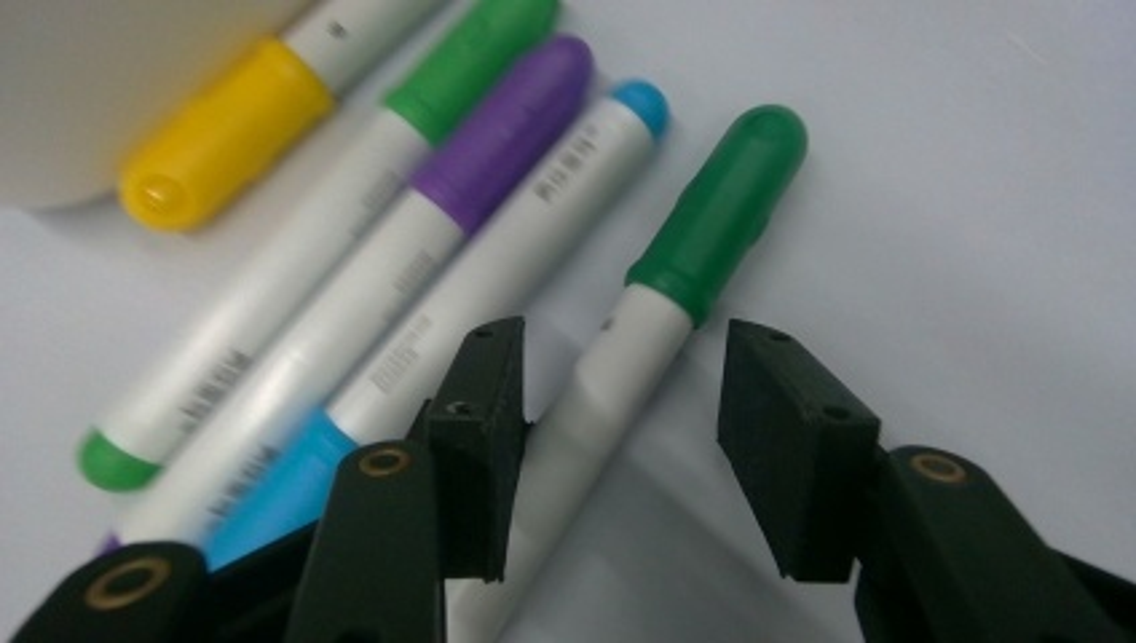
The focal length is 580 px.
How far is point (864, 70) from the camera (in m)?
0.130
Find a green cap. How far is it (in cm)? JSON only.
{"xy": [687, 261], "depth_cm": 10.7}
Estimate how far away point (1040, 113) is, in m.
0.125
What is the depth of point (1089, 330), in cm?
11.4
